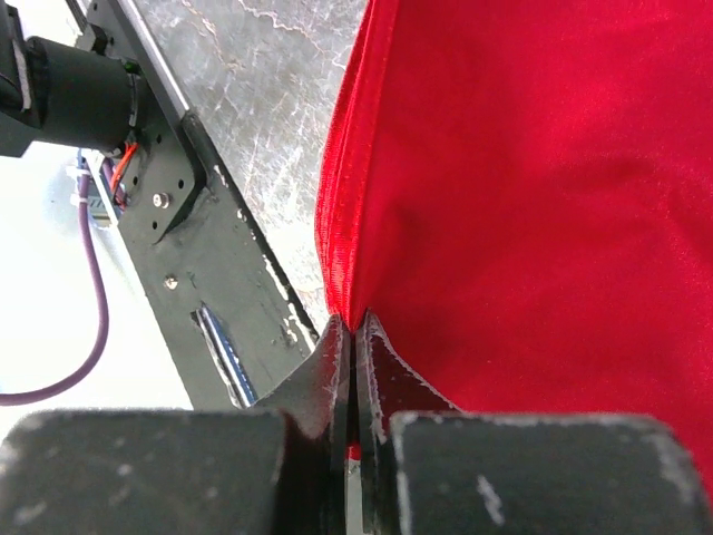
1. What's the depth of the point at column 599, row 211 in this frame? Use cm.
15.3 cm
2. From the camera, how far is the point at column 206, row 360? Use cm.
30.0 cm
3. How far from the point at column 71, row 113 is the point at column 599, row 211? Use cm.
29.7 cm
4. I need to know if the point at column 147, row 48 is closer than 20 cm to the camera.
no
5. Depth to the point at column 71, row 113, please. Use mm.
292 mm
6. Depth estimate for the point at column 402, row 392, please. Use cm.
8.6 cm
